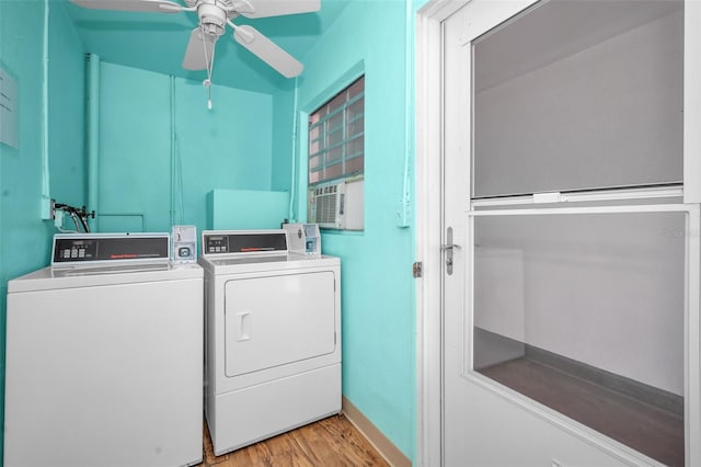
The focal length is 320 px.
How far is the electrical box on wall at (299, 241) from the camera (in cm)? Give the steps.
Edge pixels: (282, 229), (319, 229)
Real span ~ 25.9 cm
Span in the image = 319 - 282 = 37 px
Distance from the camera = focal length * real span / span in the image = 320 * 25.9 / 37 = 224.0 cm
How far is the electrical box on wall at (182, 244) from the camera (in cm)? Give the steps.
Edge pixels: (184, 225), (184, 263)
Real span ~ 22.5 cm
Span in the image = 263 - 225 = 38 px
Distance from the camera = focal length * real span / span in the image = 320 * 22.5 / 38 = 189.5 cm
